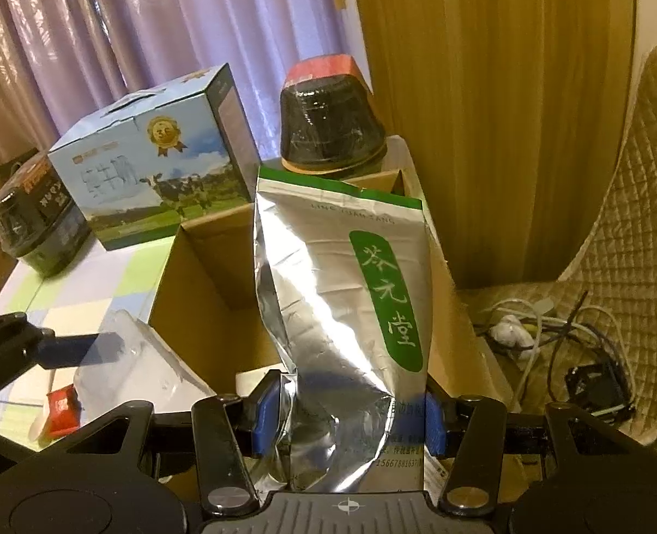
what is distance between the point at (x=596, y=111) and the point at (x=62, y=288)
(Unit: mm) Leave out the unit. 1006
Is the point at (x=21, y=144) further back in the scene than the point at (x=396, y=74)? yep
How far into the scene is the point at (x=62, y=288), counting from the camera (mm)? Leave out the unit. 573
